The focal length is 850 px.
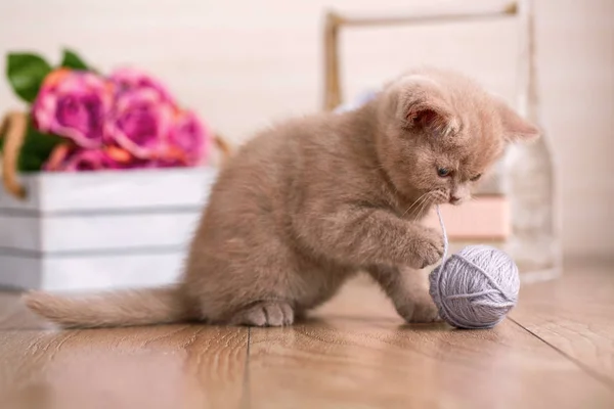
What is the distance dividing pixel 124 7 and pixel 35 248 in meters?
1.02

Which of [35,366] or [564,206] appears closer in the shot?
[35,366]

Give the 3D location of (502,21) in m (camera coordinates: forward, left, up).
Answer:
(2.77, -0.64, 0.60)

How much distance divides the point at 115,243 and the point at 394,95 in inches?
41.2

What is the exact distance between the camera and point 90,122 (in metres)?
2.14

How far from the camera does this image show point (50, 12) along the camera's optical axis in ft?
9.09

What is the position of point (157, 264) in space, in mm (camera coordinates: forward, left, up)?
(2164, 384, -153)

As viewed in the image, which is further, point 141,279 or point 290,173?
point 141,279

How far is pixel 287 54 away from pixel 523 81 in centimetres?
84

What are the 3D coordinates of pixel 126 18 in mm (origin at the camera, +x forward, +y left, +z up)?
(2766, 591, 607)

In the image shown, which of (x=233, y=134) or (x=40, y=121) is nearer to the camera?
(x=40, y=121)

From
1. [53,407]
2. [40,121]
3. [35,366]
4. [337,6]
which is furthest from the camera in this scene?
[337,6]

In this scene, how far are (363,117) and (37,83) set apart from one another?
45.9 inches

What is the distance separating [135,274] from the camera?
2.13 m

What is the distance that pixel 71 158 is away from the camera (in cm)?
214

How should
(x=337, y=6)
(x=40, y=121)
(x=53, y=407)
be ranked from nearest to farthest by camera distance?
(x=53, y=407) → (x=40, y=121) → (x=337, y=6)

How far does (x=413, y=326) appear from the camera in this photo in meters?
1.38

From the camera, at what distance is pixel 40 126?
6.90 ft

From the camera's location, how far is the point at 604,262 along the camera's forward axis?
8.50 ft

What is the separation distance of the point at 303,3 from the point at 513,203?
40.0 inches

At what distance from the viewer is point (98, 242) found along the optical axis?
6.88 ft

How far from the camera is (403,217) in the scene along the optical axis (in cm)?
140

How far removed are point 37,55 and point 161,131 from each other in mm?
419
